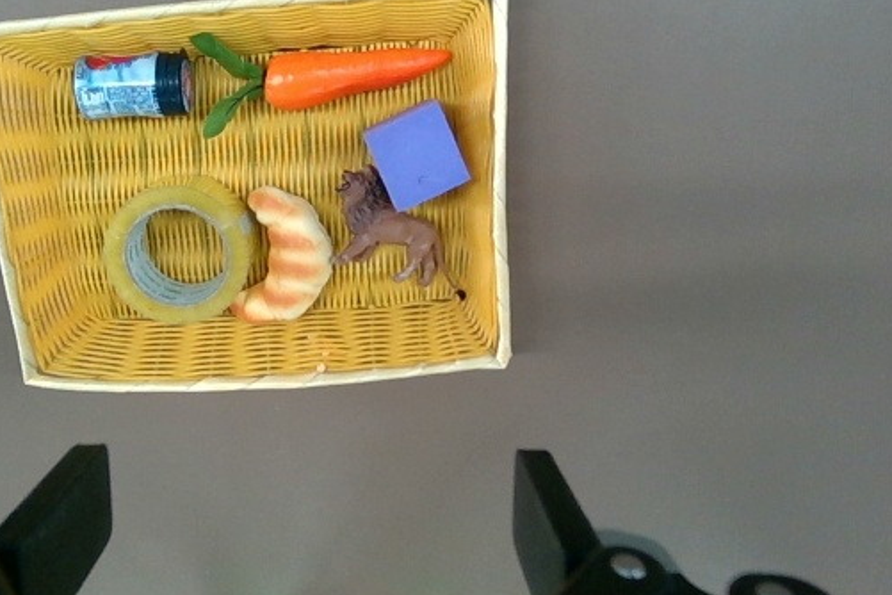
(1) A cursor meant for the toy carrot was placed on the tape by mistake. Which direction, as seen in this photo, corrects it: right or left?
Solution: right
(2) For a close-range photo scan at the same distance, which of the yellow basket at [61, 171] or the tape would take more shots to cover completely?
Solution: the yellow basket
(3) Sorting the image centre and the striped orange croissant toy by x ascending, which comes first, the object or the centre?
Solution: the object
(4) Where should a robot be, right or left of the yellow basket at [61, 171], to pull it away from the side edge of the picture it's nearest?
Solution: right
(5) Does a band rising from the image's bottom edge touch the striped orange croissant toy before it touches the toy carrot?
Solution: yes
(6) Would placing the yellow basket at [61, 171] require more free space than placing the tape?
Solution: yes
